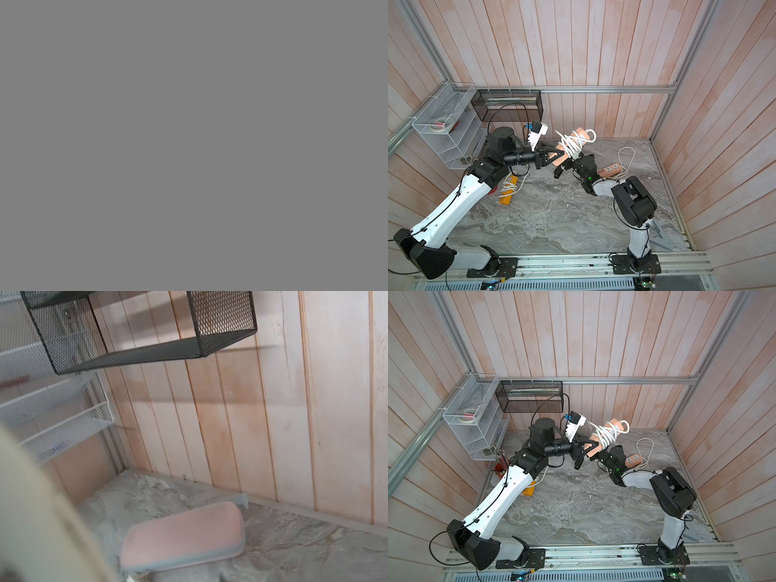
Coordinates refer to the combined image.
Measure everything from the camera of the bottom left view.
Query: Teleop here, how wide is the pink case at (x=184, y=543) so I can set the jaws?
Result: ~6.9 cm
Query: Let me know the length of the pink case at (x=184, y=543).
Result: ~17.1 cm
Query: Tell me the distance between the camera and the pink case at (x=184, y=543).
Result: ~39.0 cm
